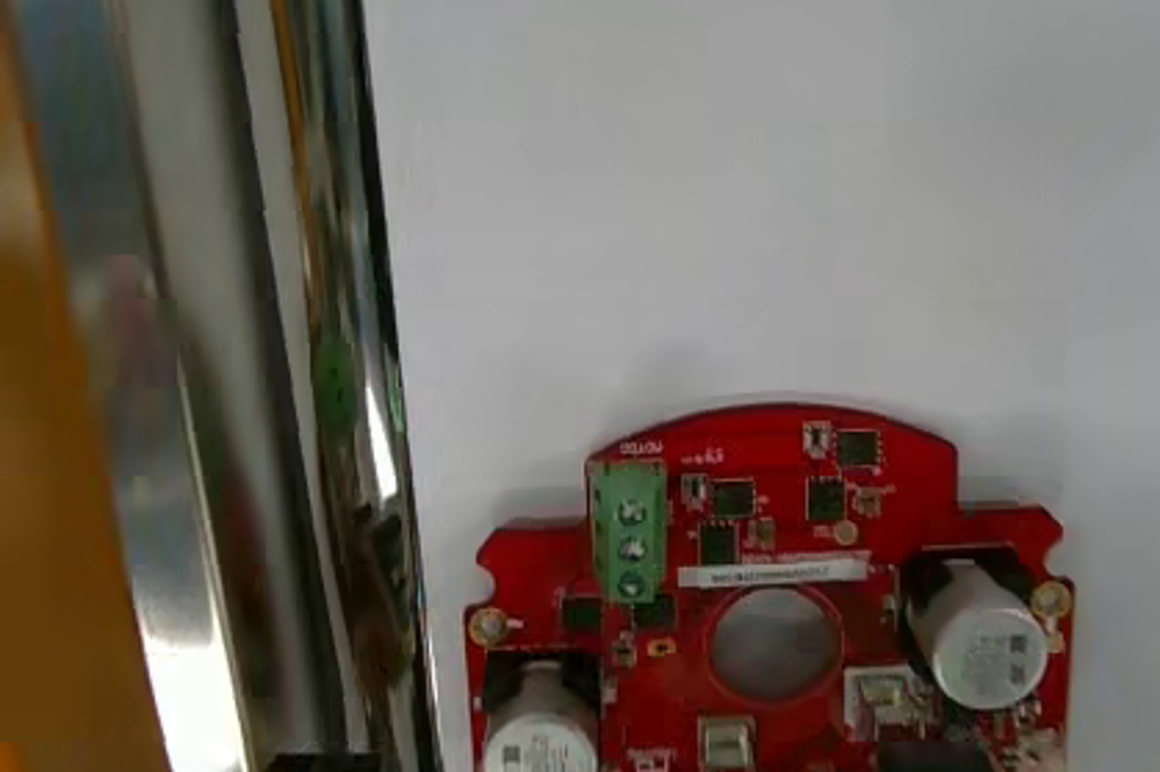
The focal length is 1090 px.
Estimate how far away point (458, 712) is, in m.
0.169
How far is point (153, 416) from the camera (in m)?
0.126
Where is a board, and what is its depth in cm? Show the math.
Pixel: (762, 671)
Edge pixels: (469, 679), (1070, 679)
Span in the image = 1070 − 469 = 601 px
Actual span ≈ 9.1 cm
Distance from the camera = focal length × actual span / span in the image = 1090 × 9.1 / 601 = 16.5 cm
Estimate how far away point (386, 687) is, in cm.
16.4
